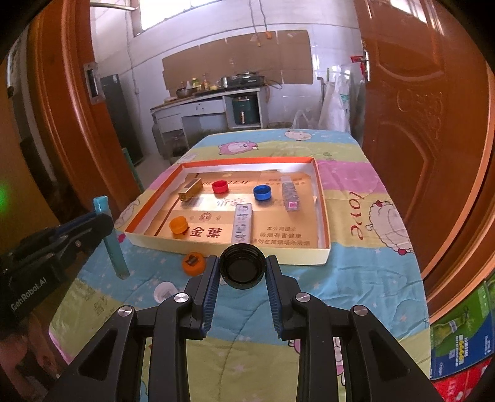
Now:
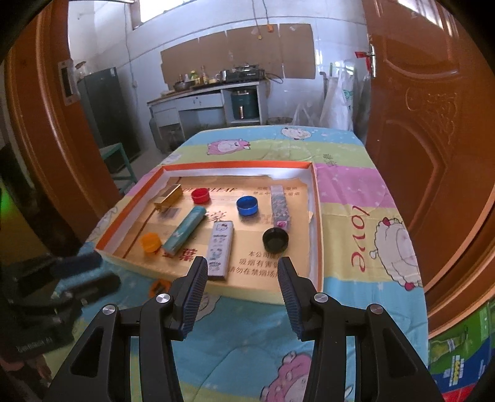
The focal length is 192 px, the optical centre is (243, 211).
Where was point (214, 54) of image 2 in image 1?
[215, 61]
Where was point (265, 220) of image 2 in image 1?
[278, 203]
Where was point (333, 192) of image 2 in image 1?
[333, 182]
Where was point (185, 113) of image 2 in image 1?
[187, 119]
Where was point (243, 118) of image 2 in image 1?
[244, 123]
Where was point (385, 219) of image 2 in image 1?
[378, 201]
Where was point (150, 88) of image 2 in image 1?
[152, 95]
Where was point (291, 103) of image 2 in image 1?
[290, 108]
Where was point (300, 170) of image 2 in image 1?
[304, 164]
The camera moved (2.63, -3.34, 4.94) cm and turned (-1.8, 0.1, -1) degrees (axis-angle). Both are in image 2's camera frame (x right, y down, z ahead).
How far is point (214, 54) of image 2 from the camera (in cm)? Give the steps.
Match in image 1: (215, 61)
Lens distortion: too large to triangulate
Estimated depth ≈ 157.6 cm
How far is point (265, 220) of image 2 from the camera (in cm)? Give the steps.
Match in image 1: (278, 203)
Lens distortion: small
Corrected for the turn = (278, 203) rotated by (1.8, -0.1, 1) degrees = (278, 198)
Disparity in y = 198 − 220 = -22 px
Pixels from centre = 198 − 211 = -13 px
Depth = (focal length × move down − pixels from centre × move ahead) / disparity = (192 × (-3.34) − (-13) × 4.94) / (-22) = (-641.28 − (-64.22)) / (-22) = -577.06 / (-22) = 26.2 cm
